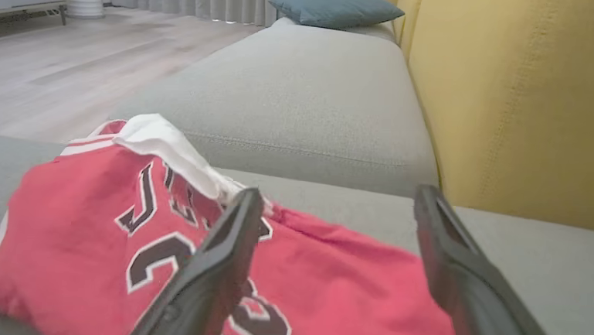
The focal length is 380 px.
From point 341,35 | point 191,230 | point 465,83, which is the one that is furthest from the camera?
point 341,35

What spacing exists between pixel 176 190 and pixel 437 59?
0.744m

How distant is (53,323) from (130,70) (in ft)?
6.722

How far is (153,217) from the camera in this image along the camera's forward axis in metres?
0.243

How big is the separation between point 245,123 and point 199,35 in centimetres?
264.1

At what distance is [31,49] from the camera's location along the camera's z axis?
222.2cm

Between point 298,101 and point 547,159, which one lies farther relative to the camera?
point 298,101

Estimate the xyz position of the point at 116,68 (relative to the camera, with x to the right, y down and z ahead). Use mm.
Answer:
(-919, -506, 2028)

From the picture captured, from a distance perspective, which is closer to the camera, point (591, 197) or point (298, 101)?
point (591, 197)

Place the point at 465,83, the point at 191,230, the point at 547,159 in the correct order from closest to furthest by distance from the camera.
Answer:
the point at 191,230 → the point at 547,159 → the point at 465,83

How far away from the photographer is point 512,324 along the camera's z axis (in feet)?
0.207

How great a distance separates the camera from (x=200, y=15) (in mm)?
3801

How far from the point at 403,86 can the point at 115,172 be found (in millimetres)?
762

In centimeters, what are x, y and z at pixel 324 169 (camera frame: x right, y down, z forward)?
(4.2, 0.2, 56.9)

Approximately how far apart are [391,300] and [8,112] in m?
1.645

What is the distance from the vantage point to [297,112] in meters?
0.637

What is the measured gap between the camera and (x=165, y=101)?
65.5cm

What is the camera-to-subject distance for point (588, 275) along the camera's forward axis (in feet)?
0.993

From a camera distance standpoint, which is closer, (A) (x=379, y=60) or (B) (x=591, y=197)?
(B) (x=591, y=197)

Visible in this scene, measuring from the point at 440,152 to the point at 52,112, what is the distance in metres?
1.420

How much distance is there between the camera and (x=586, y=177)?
0.443 meters

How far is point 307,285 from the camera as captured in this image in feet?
0.808

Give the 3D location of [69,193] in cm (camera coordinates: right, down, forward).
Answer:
(-15.7, 1.8, 27.7)
